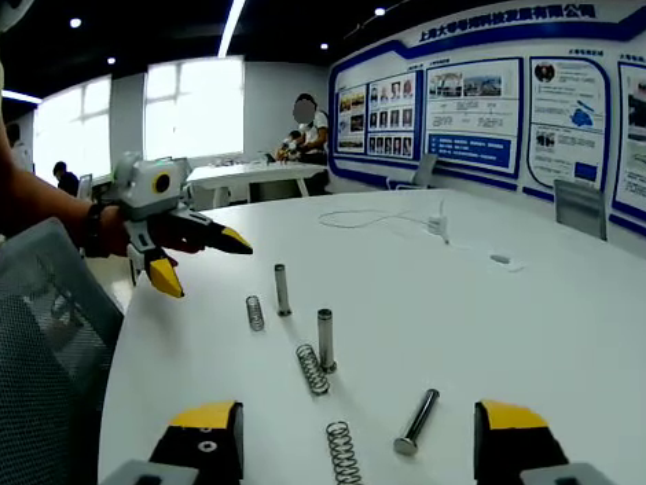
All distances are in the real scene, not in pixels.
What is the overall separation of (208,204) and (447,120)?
2.433 meters

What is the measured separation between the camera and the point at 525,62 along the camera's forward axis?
1542mm

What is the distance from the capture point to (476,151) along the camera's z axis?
2.251m

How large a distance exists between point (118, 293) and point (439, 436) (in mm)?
2557

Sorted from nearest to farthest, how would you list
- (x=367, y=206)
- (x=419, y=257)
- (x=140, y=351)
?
(x=140, y=351) < (x=419, y=257) < (x=367, y=206)

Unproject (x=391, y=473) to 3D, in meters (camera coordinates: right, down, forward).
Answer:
(0.038, 0.143, 0.134)

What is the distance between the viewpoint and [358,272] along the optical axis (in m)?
0.420

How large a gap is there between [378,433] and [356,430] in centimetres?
1.6

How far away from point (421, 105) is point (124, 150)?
4.260m

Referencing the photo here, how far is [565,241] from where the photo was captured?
0.579m

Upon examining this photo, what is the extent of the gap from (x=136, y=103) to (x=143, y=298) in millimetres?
4771

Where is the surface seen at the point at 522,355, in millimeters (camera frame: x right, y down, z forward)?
(197, 109, 222)

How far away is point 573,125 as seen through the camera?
1335 mm

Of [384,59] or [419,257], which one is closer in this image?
[419,257]

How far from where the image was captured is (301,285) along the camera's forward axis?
1.273 feet

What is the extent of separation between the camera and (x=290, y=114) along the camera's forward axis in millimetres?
4530

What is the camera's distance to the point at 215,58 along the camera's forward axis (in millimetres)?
3769

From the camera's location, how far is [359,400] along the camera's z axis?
0.649ft

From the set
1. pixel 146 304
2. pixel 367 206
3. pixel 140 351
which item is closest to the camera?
pixel 140 351

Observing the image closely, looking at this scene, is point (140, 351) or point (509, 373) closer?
point (509, 373)

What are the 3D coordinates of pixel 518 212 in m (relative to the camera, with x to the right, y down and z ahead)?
(0.709, -0.129, 0.887)

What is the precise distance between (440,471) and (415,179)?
114.46 inches

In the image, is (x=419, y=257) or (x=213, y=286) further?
(x=419, y=257)
